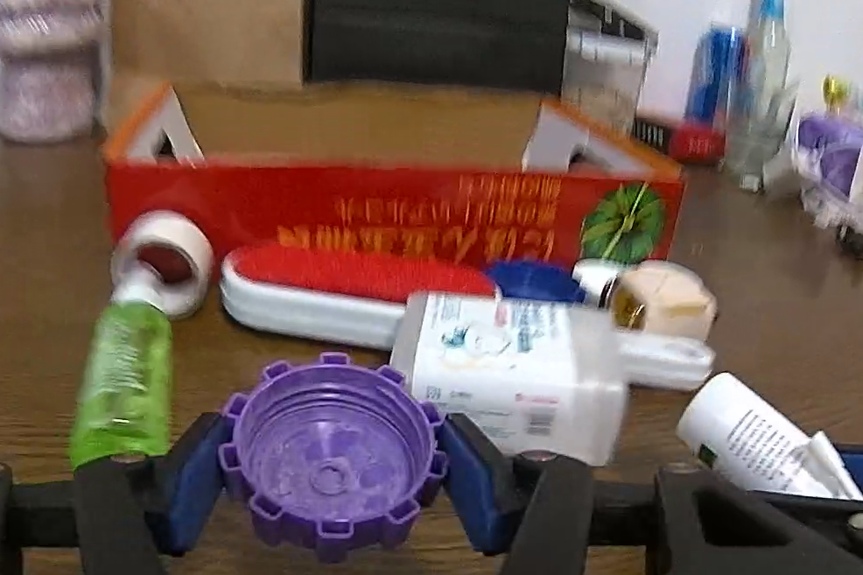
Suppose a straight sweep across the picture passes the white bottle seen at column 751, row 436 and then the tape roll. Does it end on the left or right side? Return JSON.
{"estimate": "left"}
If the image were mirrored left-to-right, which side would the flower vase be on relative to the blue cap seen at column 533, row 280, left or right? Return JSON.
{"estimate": "right"}
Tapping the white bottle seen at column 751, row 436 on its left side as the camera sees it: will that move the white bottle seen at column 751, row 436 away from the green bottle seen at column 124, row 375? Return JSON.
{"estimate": "yes"}
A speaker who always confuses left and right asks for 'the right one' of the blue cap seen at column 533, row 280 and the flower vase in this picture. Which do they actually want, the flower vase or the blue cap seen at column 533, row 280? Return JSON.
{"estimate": "the flower vase"}
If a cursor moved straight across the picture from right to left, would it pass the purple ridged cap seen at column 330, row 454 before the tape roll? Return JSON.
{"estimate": "yes"}
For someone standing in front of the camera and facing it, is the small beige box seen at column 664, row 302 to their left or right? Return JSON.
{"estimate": "left"}
